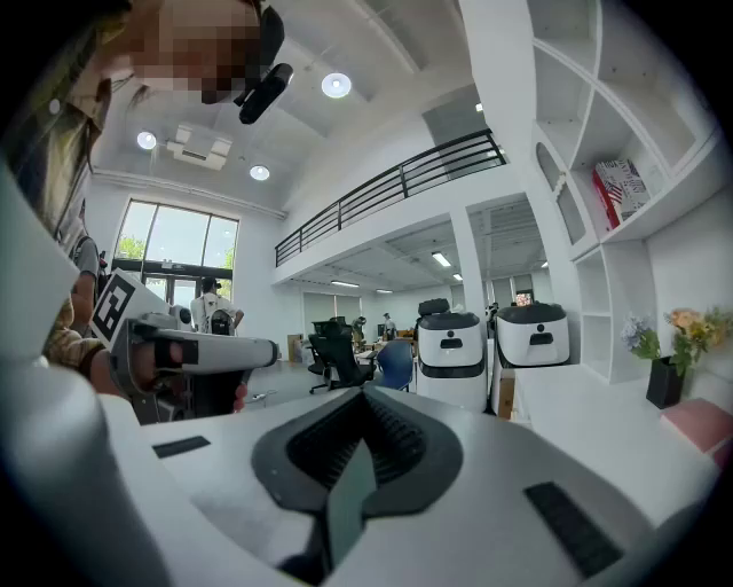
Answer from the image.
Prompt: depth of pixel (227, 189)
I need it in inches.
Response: 144.7 in

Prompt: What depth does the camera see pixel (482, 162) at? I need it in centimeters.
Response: 177.5 cm

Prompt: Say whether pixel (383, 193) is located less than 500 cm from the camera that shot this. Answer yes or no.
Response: Yes

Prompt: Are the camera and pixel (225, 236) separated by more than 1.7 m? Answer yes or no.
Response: Yes

